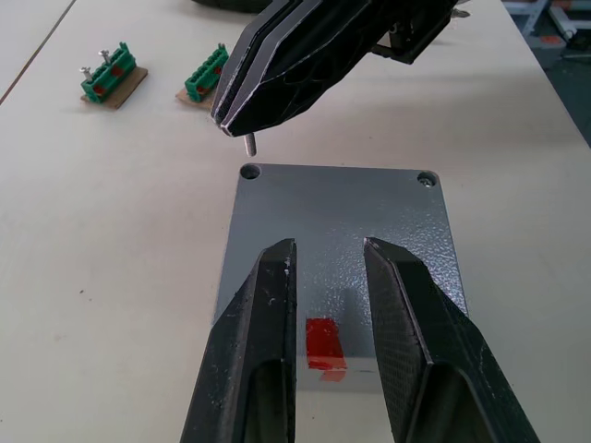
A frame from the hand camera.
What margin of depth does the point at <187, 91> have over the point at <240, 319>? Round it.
18 centimeters
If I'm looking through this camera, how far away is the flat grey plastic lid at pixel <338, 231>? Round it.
13 centimeters
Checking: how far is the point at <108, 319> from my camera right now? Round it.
17 centimeters
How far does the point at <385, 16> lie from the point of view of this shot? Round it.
11 centimeters
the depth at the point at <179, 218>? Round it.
20 centimeters
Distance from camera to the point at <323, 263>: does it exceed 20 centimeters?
nope
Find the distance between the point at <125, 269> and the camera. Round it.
18 centimeters
